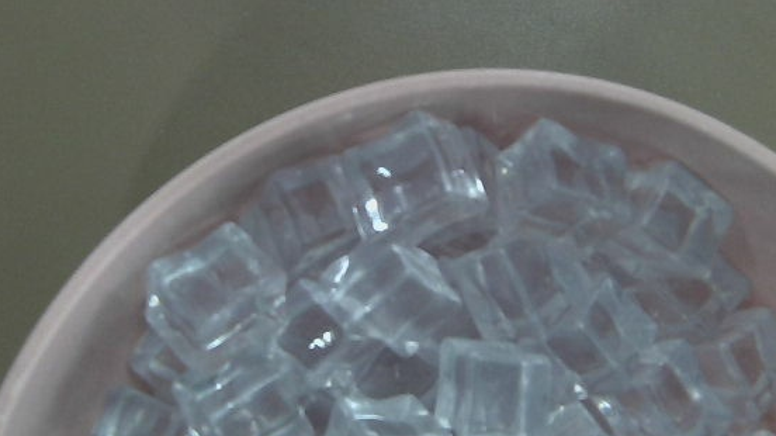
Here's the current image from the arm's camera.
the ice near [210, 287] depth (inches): 6
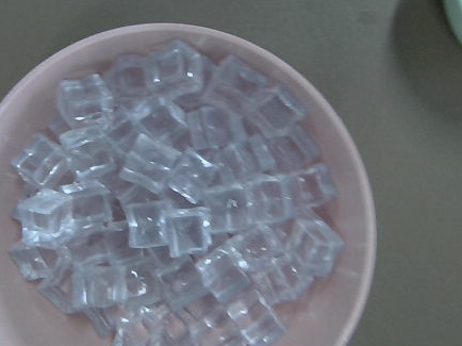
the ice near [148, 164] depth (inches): 10
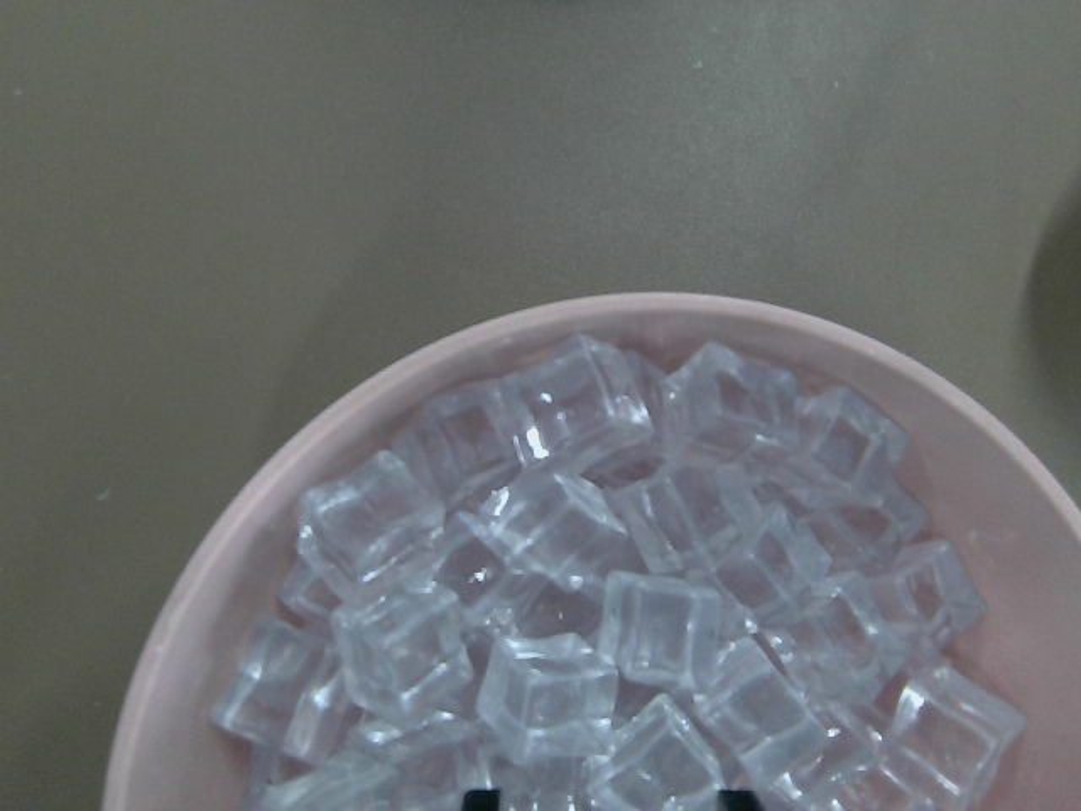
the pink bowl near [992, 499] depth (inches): 7
